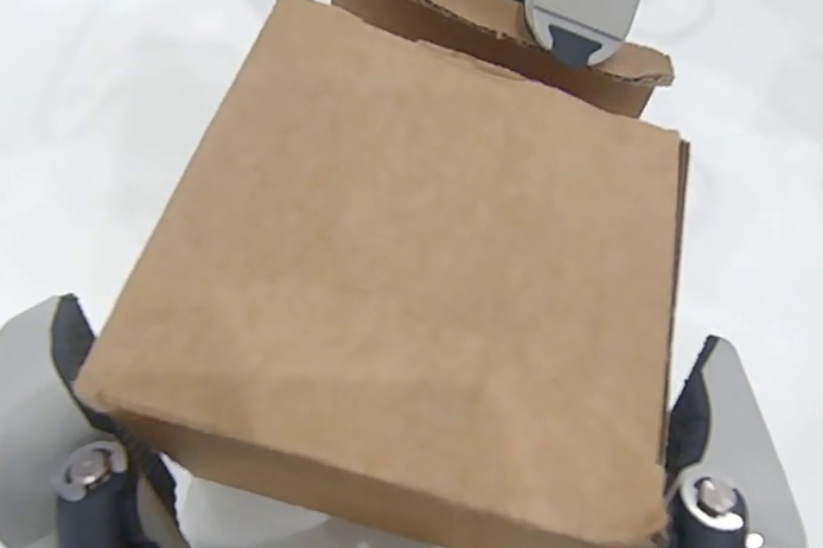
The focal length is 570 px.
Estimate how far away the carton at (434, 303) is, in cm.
8.3
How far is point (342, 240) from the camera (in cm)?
8.2
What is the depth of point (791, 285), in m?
0.201
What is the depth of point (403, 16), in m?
0.124
